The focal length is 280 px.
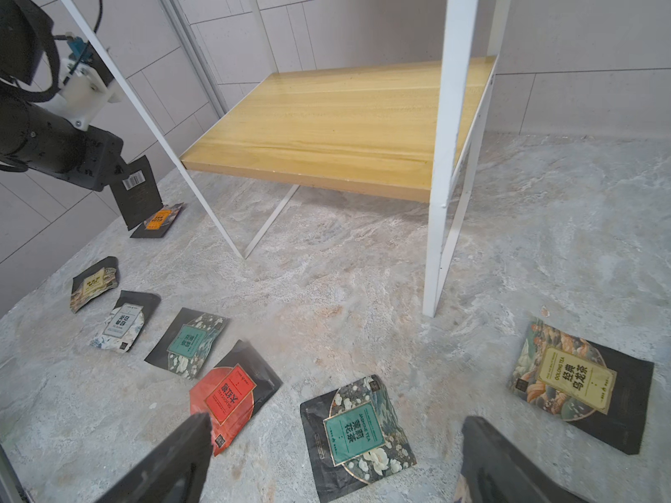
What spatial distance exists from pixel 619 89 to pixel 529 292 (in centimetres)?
31.6

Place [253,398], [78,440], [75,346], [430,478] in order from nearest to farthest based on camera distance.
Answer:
[430,478]
[253,398]
[78,440]
[75,346]

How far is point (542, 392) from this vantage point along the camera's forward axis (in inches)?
9.55

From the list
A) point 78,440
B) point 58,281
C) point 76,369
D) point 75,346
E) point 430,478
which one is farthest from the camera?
point 58,281

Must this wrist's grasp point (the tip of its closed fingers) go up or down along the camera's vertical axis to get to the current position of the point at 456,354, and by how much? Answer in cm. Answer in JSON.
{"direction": "down", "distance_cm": 4.3}

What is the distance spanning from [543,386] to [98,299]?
632 mm

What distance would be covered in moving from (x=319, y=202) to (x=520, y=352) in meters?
0.345

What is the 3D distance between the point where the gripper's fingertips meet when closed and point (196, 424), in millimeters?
44

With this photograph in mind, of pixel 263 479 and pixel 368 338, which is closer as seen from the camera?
pixel 263 479

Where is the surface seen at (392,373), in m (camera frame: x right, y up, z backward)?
(0.058, -0.118, -0.285)

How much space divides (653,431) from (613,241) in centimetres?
18.7

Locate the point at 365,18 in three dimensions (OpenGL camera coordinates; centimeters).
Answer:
(5.0, 36.7, -49.9)

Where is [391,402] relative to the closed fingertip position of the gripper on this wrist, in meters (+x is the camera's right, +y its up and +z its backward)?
(0.054, -0.082, -0.177)

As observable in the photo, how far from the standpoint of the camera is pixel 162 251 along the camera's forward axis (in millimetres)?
515

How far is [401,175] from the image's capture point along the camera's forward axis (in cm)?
20.7

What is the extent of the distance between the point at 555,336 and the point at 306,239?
1.062ft

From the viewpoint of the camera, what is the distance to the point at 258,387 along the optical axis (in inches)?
12.13

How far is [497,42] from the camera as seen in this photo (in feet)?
0.910

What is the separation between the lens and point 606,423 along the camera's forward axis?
22.1 centimetres

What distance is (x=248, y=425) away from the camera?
286mm

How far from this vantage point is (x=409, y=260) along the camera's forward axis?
0.368 metres

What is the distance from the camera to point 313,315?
1.156ft

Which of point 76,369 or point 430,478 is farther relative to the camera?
point 76,369

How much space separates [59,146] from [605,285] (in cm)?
60.3

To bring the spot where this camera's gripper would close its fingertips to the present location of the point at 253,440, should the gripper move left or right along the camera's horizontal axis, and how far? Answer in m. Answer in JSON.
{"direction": "left", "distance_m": 0.083}

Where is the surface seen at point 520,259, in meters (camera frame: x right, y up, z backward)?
(0.217, -0.009, -0.331)

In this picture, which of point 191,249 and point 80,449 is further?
point 191,249
